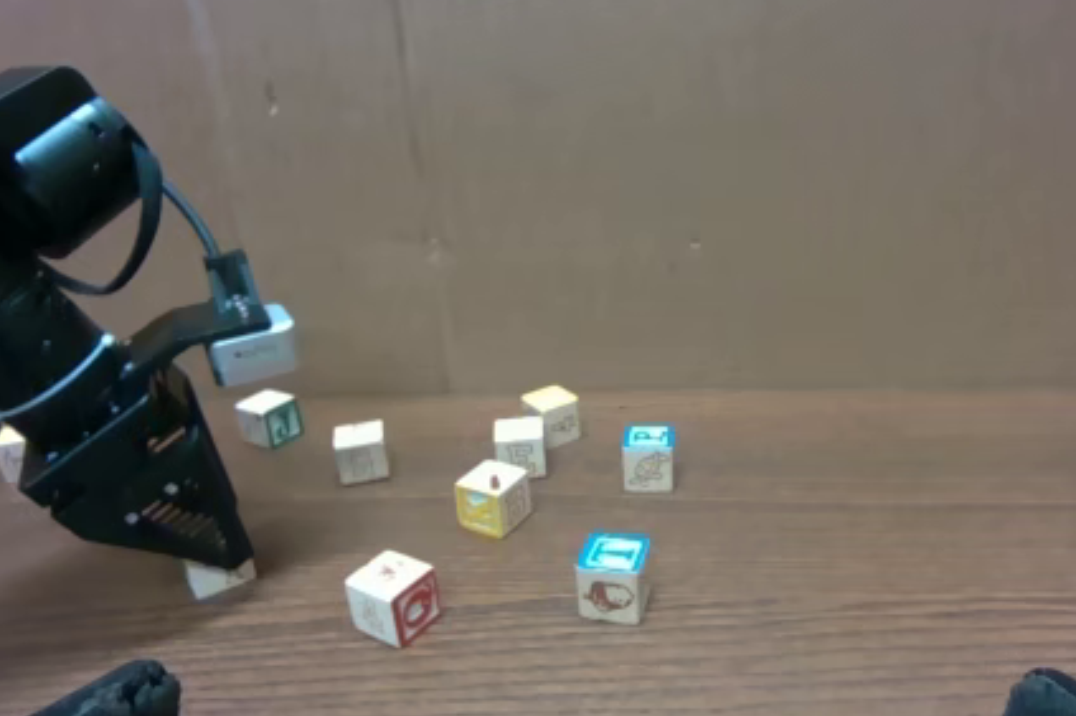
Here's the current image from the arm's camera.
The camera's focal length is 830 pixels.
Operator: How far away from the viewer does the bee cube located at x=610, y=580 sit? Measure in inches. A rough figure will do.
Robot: About 15 in
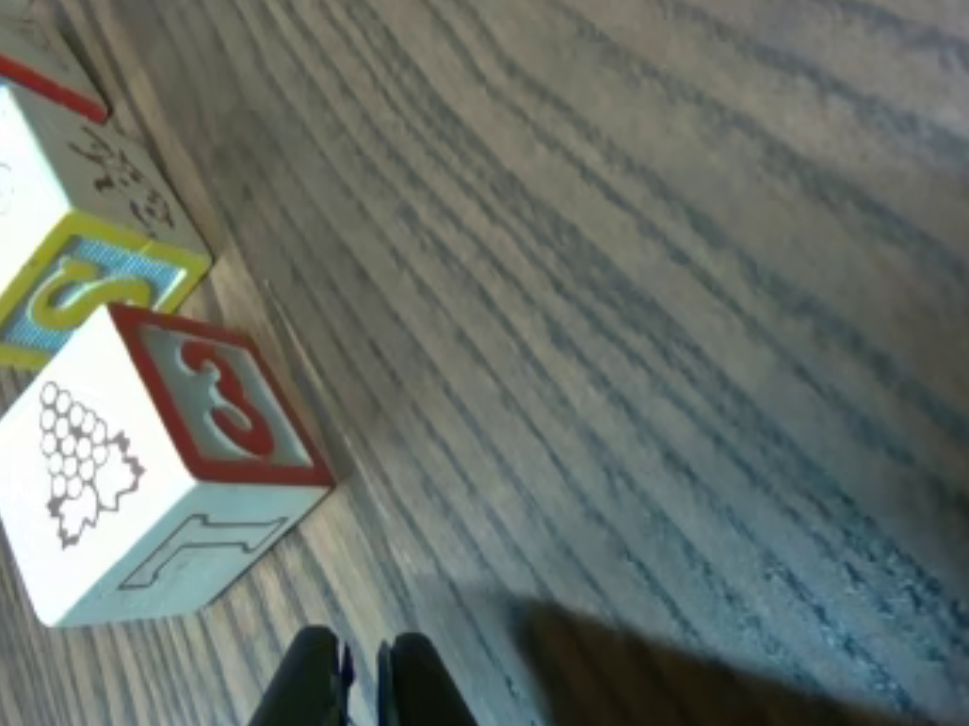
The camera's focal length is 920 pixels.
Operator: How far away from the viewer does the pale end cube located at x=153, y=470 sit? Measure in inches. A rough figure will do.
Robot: About 4 in
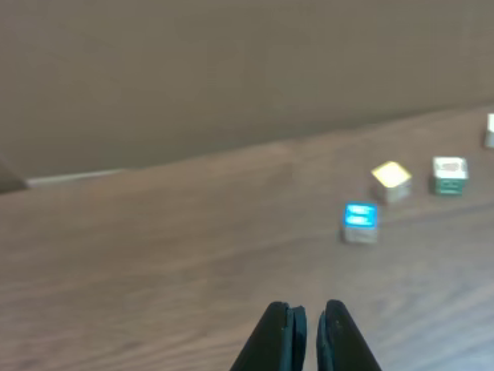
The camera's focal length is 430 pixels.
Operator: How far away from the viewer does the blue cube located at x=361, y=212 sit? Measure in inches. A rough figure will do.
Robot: About 18 in
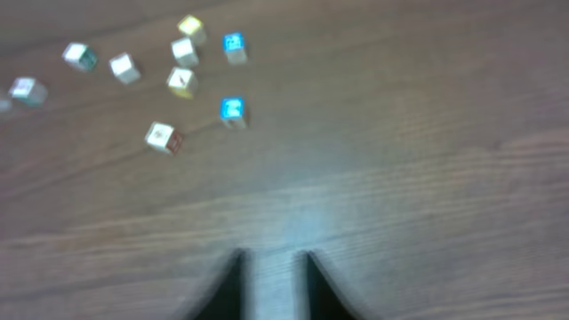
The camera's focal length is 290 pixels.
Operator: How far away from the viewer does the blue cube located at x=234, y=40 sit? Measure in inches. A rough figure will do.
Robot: About 17 in
